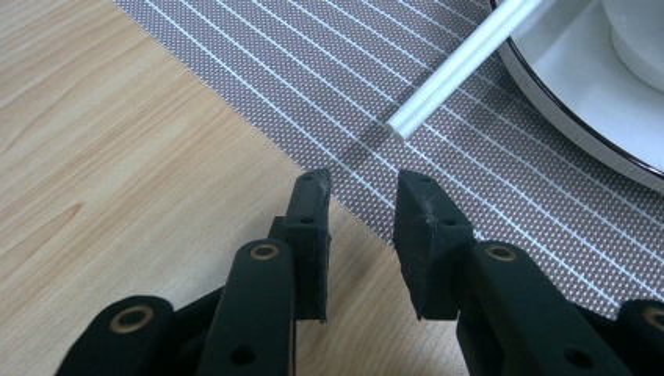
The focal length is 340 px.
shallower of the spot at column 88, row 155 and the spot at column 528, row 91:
spot at column 528, row 91
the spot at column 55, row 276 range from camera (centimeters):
12.5
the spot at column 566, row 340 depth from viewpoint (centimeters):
4.9
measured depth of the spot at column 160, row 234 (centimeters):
13.0
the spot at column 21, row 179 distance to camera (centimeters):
14.1
